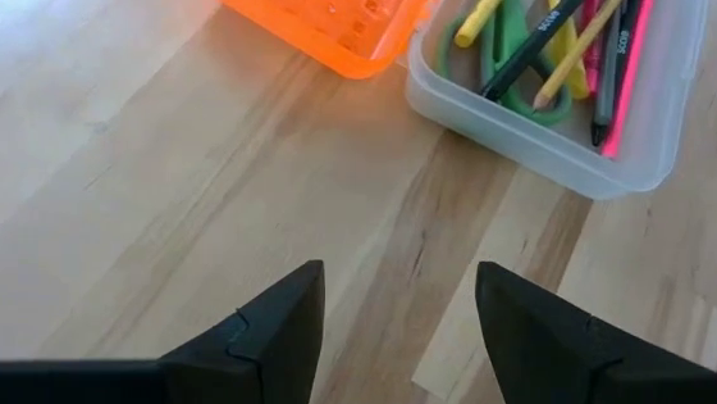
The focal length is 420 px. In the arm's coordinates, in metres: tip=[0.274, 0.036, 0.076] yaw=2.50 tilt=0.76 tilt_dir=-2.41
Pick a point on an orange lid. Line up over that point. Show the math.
Orange lid: pixel (347, 17)
Going straight down, the gripper lands at: (361, 322)
Error right in the image ≈ -0.011 m
Error up in the image ≈ 0.157 m
Image right, in the arm's axes = (cos(yaw), sin(yaw)) = (cos(2.50), sin(2.50)) = (-0.801, 0.598)
Image up, in the arm's axes = (-sin(yaw), cos(yaw)) = (-0.598, -0.801)
Move = error right × image right + error up × image up = -0.011 × (-0.801, 0.598) + 0.157 × (-0.598, -0.801) = (-0.085, -0.132) m
Goal = tip + move = (0.274, 0.036) + (-0.085, -0.132) = (0.189, -0.096) m
Distance to move = √((-0.085)² + (-0.132)²) = 0.157 m
Already lined up (within 0.02 m)? 0.157 ≥ 0.02, so no
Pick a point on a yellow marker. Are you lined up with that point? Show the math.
Yellow marker: pixel (482, 14)
Going straight down, the gripper lands at: (361, 322)
Error right in the image ≈ 0.059 m
Error up in the image ≈ 0.158 m
Image right, in the arm's axes = (cos(yaw), sin(yaw)) = (cos(2.50), sin(2.50)) = (-0.801, 0.598)
Image up, in the arm's axes = (-sin(yaw), cos(yaw)) = (-0.598, -0.801)
Move = error right × image right + error up × image up = 0.059 × (-0.801, 0.598) + 0.158 × (-0.598, -0.801) = (-0.142, -0.091) m
Goal = tip + move = (0.274, 0.036) + (-0.142, -0.091) = (0.132, -0.055) m
Distance to move = √((-0.142)² + (-0.091)²) = 0.169 m
Lined up (within 0.02 m)? 0.169 ≥ 0.02, so no
